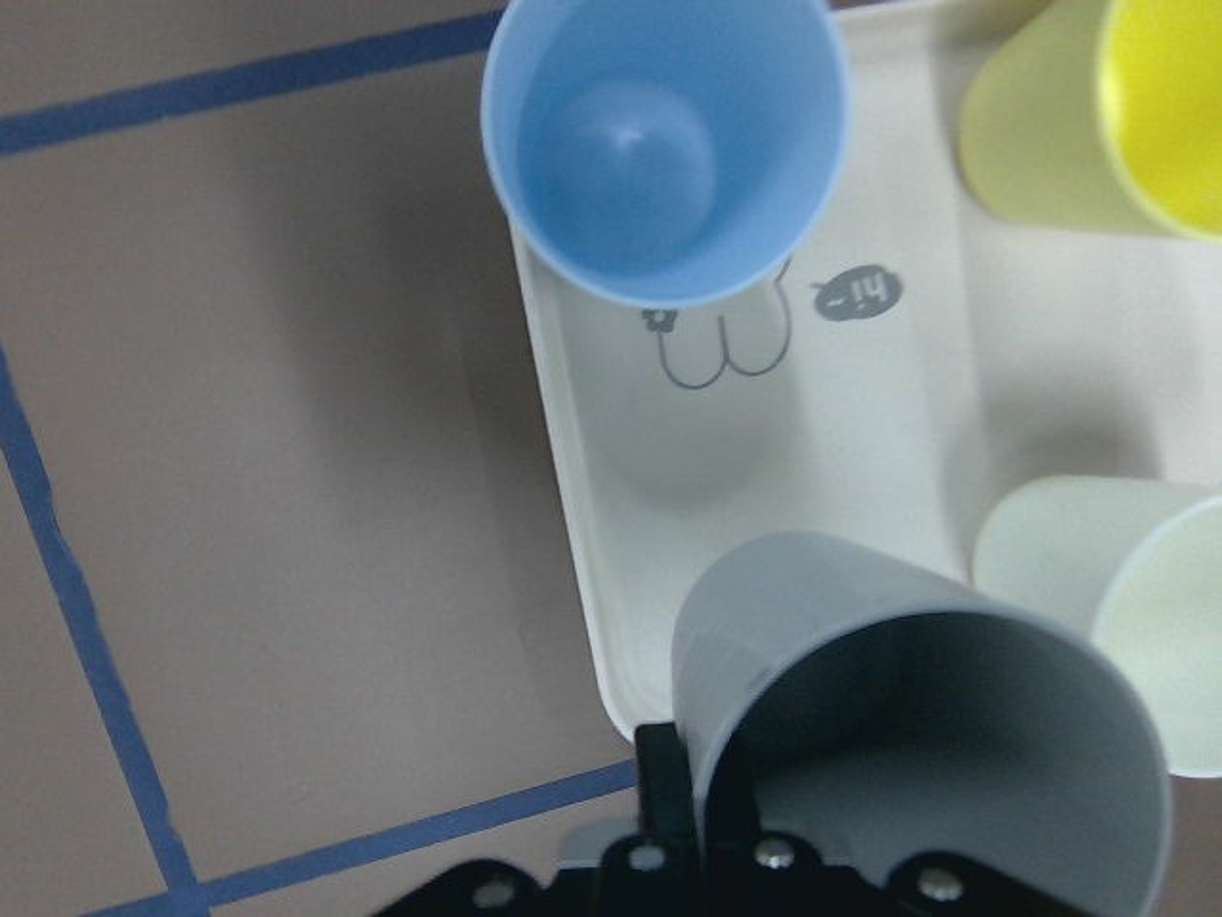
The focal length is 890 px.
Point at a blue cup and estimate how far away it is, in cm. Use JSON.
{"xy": [663, 134], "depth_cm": 25.6}
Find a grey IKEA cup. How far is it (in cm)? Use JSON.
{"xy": [909, 715], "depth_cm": 21.1}
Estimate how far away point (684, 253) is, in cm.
25.9
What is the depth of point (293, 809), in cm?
29.1
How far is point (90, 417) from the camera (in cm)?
26.3
